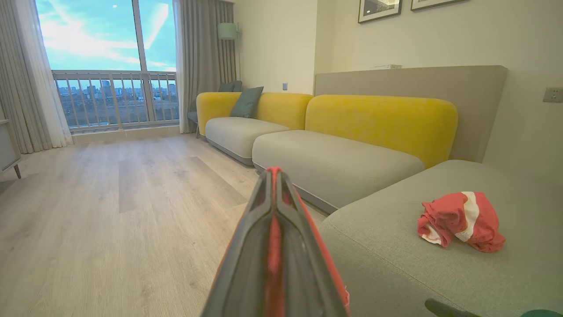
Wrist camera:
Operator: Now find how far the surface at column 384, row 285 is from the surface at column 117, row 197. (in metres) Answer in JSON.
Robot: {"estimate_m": 1.72}
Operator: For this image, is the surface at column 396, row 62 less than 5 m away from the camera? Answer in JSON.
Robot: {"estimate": true}
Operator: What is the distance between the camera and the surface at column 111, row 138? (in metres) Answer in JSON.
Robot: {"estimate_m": 3.11}
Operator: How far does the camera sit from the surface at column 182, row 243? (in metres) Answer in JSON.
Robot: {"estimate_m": 1.07}
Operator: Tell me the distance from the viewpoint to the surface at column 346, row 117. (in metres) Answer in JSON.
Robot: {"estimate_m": 1.79}
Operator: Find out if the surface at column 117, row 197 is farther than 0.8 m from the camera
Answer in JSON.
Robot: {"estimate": true}
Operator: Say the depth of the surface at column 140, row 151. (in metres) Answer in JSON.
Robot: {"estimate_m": 2.60}
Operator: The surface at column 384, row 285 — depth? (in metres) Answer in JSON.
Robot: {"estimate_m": 0.51}
